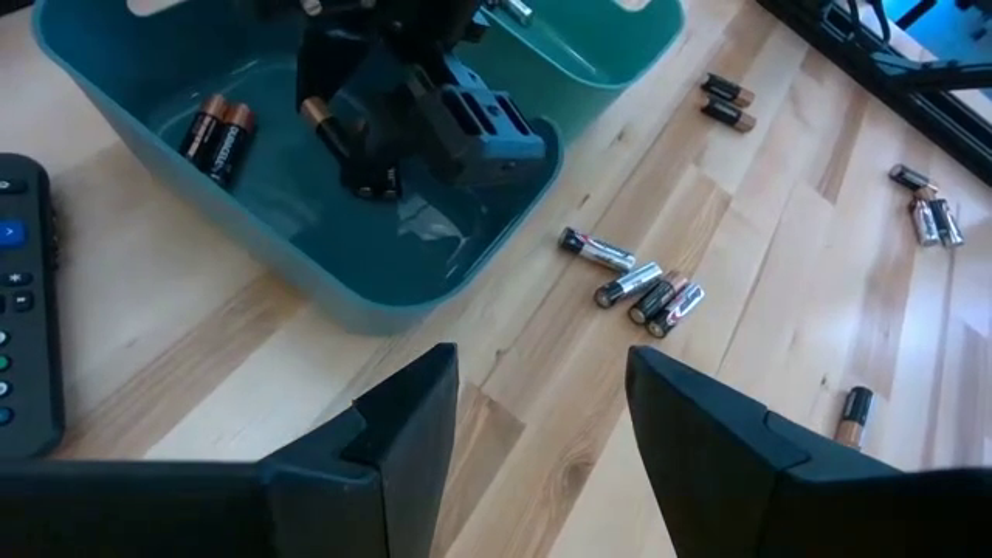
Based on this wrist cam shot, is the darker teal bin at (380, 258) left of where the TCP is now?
Yes.
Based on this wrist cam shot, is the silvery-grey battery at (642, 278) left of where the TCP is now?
No.
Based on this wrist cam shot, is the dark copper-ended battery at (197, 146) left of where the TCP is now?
Yes.
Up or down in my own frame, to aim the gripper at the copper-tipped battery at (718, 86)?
It's up.
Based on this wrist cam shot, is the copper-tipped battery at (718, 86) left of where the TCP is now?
No.
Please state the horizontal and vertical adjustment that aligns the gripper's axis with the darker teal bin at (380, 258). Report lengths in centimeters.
Move 7.7 centimeters left and 2.5 centimeters down.
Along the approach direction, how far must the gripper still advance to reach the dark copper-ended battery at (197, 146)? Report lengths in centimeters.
The dark copper-ended battery at (197, 146): 17.0 centimeters.
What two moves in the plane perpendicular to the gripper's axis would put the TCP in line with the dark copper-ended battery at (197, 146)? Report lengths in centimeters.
Shift 16.7 centimeters left and 3.5 centimeters up.
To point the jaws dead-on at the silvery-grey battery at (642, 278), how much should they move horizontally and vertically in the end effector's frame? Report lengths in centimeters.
Move 8.0 centimeters right and 5.0 centimeters down.
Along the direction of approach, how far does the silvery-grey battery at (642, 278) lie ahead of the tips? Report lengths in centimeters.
Roughly 20.6 centimeters.
